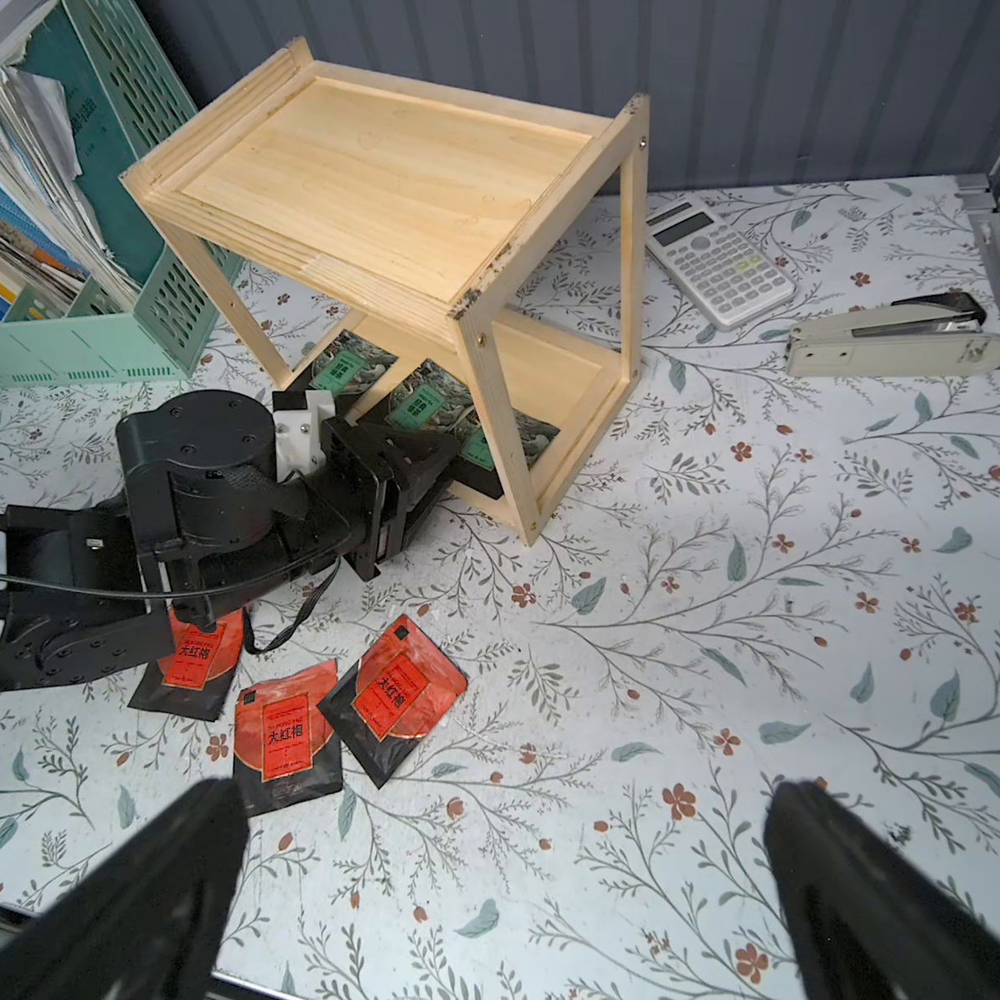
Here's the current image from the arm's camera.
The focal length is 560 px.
In a left-right flipped copy of this picture, which side would the stapler be on relative to the calculator, right or left?
left
Swinging the camera right or left: which one points it more away from the stapler?
left
